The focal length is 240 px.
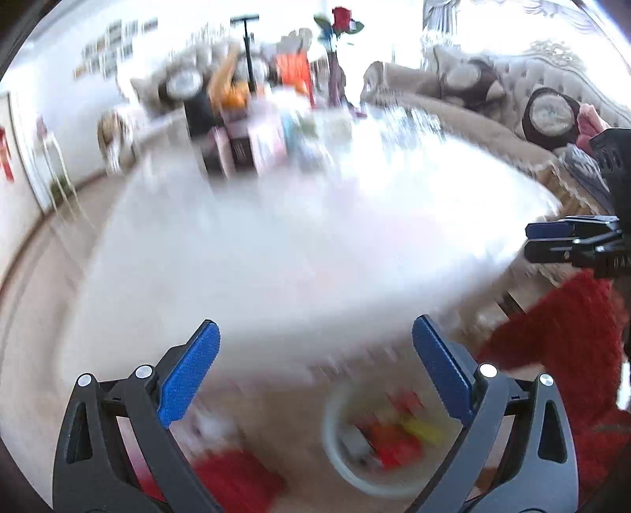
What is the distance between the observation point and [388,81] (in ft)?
3.825

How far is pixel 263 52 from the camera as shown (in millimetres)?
1441

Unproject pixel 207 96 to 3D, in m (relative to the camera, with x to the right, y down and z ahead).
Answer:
(-0.288, -0.429, 0.499)

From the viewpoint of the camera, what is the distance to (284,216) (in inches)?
9.27

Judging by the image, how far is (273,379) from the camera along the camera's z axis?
13.5 cm

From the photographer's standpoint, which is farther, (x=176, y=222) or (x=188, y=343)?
(x=176, y=222)

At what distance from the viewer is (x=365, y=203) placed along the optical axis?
246 mm

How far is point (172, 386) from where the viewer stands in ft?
0.203

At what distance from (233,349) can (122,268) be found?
16.3 centimetres

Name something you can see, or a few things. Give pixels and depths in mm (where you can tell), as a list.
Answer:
- red rose (340, 17)
- beige sofa (473, 115): 879 mm

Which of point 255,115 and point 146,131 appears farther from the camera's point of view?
point 146,131

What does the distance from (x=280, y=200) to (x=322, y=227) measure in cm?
6.9

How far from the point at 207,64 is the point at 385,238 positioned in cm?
211.2

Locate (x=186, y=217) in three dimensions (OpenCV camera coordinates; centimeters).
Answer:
(-14.8, -4.5, 24.8)

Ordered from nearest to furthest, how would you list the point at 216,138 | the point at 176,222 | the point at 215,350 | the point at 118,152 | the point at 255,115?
the point at 215,350 → the point at 176,222 → the point at 216,138 → the point at 255,115 → the point at 118,152

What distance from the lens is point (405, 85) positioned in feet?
3.927

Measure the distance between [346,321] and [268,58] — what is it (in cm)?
215.1

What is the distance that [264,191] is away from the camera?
10.82 inches
